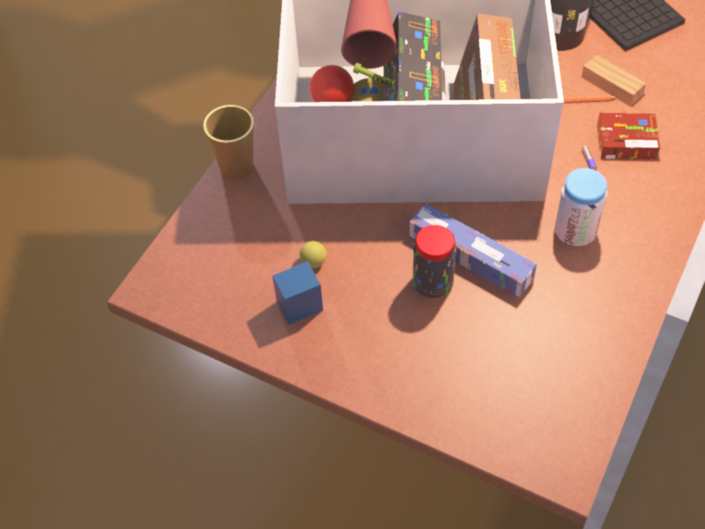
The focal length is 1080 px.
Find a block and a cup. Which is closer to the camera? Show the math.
Block: pixel (298, 293), depth ~ 150.8 cm
Cup: pixel (368, 42), depth ~ 168.3 cm
Comparison: 150.8 < 168.3
Answer: block
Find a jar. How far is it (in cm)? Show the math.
Location: (581, 206)
Opposite edges: (559, 201), (602, 212)
Size in pixels = sqrt((602 - 559)**2 + (212 - 201)**2) = 44 px
True size ~ 6.3 cm
Distance from the camera = focal length * true size / size in pixels = 1080 * 6.3 / 44 = 154.6 cm
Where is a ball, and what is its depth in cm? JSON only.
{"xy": [313, 254], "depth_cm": 158.4}
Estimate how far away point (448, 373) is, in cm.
150.5
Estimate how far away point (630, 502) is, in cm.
210.6
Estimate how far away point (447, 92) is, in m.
1.807
